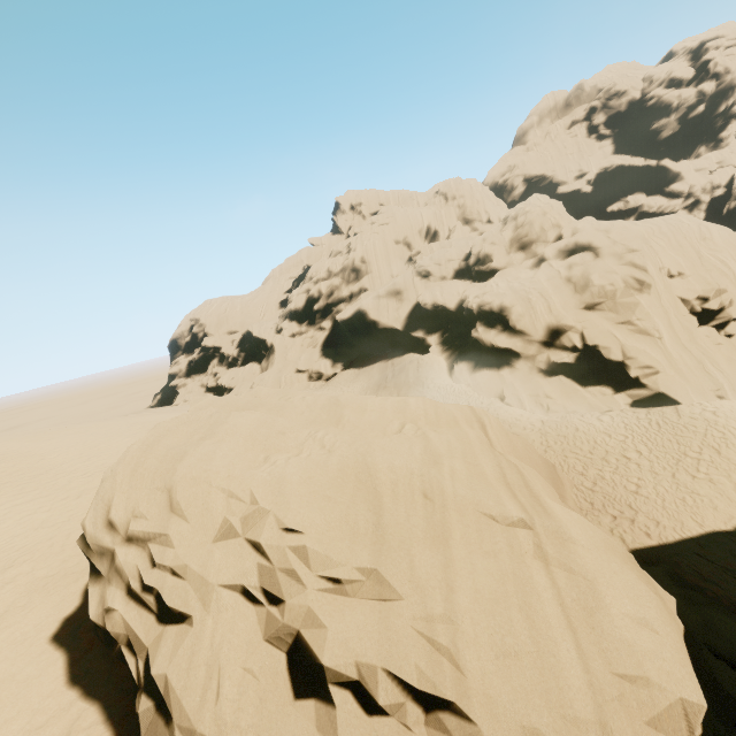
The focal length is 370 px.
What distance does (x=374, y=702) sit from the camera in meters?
3.97

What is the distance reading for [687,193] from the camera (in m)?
54.2

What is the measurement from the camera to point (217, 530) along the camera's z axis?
5.19 m

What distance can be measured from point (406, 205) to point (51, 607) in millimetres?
55501

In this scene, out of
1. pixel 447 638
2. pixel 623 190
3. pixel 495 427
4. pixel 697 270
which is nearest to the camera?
pixel 447 638

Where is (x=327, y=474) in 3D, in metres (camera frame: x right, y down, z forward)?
(-0.63, 1.64, 5.66)

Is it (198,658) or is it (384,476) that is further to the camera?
(384,476)

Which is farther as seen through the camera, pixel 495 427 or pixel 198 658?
pixel 495 427

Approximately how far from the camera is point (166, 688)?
4.45 meters

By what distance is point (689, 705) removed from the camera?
3.74 meters

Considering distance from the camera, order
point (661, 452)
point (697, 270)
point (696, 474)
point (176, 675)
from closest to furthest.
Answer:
point (176, 675)
point (696, 474)
point (661, 452)
point (697, 270)

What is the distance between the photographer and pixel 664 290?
64.0 feet

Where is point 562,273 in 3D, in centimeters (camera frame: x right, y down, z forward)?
(1251, -609, 2362)

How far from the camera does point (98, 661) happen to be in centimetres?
666

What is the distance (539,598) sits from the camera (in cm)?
448

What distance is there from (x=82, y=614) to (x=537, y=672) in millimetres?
8748

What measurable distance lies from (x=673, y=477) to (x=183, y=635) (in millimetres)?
14449

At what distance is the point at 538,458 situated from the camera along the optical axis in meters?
9.57

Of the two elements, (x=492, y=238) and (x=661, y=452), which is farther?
(x=492, y=238)

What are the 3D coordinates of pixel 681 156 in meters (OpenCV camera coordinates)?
(47.95, -32.29, 56.31)

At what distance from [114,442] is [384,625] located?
19044 millimetres

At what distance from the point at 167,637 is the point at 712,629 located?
32.4 feet

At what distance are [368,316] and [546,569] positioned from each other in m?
34.2
